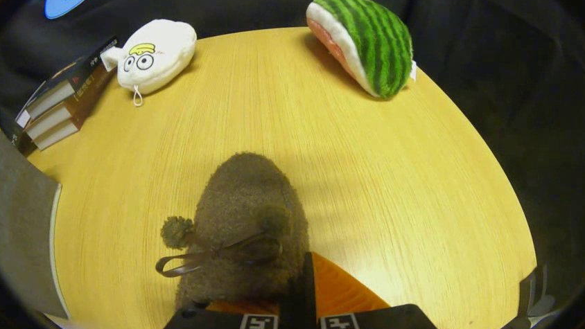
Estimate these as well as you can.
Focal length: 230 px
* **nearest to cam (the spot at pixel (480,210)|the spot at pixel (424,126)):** The spot at pixel (480,210)
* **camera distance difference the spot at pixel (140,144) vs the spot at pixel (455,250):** 98 millimeters
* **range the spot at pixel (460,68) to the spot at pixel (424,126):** 588 millimeters
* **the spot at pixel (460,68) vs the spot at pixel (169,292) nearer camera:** The spot at pixel (169,292)
